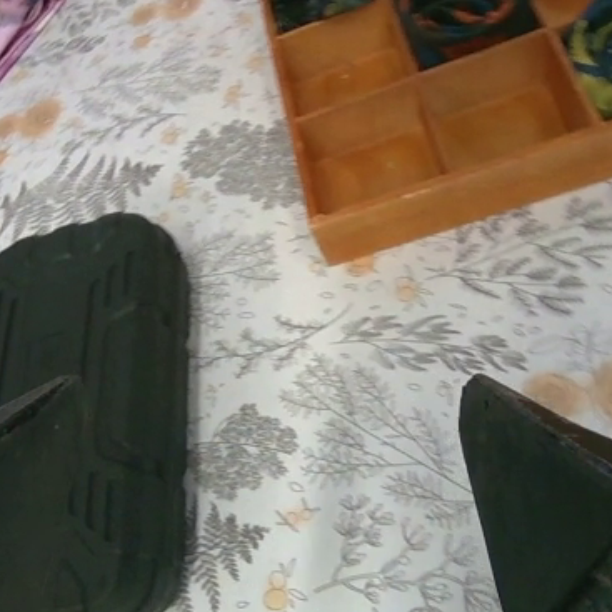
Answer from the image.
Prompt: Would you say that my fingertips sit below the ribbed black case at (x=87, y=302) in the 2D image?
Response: Yes.

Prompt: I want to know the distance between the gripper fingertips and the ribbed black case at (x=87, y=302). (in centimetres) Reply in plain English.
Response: The ribbed black case lies roughly 27.4 cm from the fingertips.

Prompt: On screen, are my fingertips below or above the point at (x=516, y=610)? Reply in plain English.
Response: The fingertips appear above the point at (x=516, y=610) in the photo.

